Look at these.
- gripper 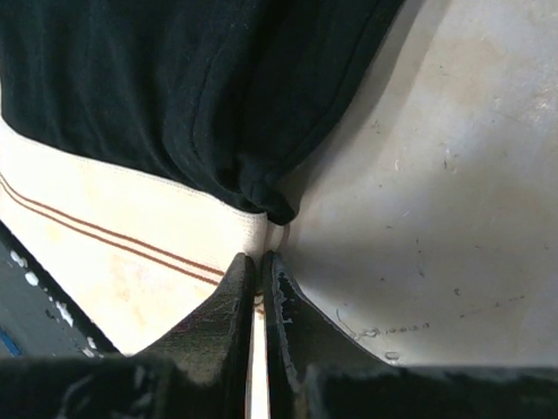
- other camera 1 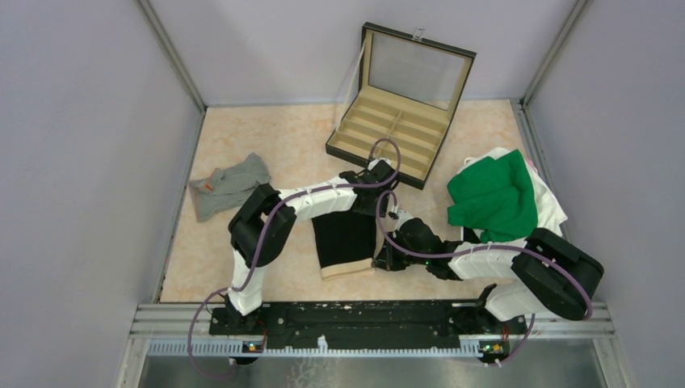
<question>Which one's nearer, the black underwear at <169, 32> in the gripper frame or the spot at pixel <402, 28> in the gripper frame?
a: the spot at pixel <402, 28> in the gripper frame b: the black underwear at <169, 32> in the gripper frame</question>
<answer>a</answer>
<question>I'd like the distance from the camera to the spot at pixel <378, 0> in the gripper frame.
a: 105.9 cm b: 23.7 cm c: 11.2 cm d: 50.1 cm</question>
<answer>c</answer>
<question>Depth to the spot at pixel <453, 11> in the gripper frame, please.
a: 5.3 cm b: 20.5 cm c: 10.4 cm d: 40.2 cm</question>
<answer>c</answer>
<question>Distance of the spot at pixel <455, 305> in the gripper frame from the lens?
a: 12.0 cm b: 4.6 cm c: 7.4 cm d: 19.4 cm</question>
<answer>a</answer>
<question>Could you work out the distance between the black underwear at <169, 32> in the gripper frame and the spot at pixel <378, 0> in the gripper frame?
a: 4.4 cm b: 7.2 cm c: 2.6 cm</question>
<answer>b</answer>
